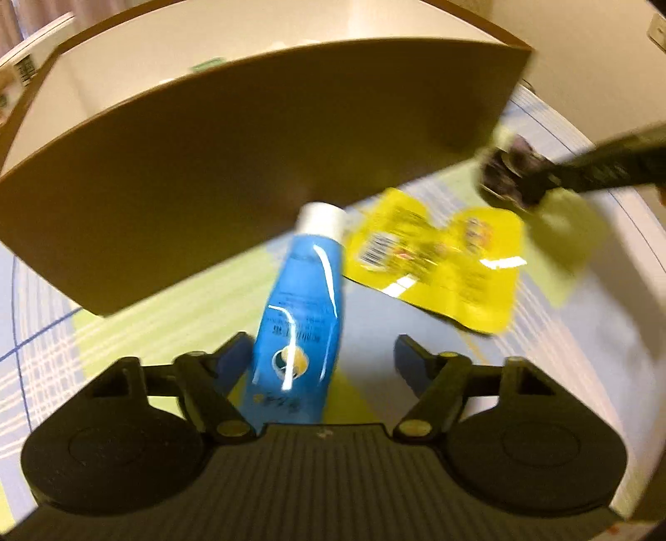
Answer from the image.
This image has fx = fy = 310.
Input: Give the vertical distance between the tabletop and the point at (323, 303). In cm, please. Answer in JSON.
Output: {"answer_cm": 1.8}
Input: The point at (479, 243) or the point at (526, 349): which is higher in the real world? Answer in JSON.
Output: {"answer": "point at (479, 243)"}
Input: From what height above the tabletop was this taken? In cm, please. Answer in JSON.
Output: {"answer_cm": 16.2}
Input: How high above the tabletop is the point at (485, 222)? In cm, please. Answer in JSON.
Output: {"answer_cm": 2.6}
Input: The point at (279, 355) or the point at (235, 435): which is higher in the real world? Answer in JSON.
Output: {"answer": "point at (235, 435)"}
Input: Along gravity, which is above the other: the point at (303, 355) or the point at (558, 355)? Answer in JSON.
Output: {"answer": "point at (303, 355)"}
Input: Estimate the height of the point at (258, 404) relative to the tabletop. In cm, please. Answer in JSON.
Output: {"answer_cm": 1.8}
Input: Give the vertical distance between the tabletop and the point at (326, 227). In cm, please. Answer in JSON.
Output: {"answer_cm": 2.3}
